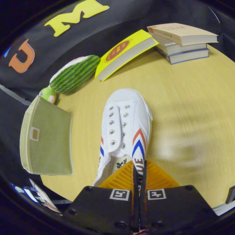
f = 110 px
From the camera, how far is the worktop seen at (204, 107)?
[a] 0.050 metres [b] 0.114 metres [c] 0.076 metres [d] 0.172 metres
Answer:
d
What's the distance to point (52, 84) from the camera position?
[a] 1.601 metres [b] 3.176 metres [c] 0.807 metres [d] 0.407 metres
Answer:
d
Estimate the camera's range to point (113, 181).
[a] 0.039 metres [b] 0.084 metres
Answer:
b
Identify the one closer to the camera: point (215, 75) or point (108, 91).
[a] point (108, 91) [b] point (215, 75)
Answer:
b
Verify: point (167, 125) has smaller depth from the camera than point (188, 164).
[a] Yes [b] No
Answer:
b
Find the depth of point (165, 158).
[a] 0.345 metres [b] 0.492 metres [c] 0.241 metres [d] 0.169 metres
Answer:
d
